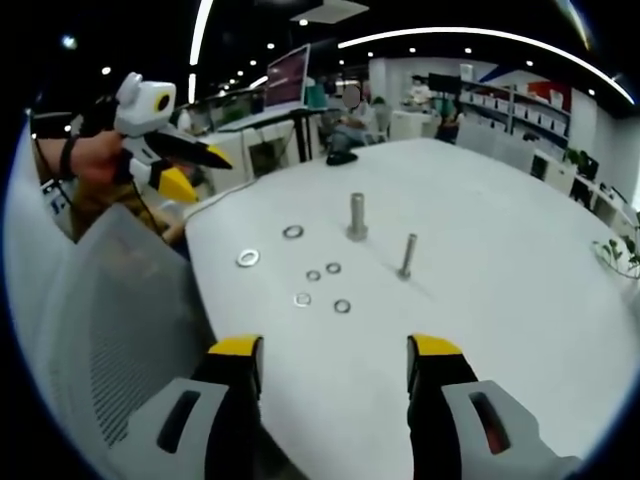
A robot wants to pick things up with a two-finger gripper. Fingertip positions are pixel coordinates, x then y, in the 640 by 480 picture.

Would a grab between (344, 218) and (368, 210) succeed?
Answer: Yes

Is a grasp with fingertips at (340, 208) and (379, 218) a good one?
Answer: Yes

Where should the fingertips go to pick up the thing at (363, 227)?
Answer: [[347, 211], [369, 217]]

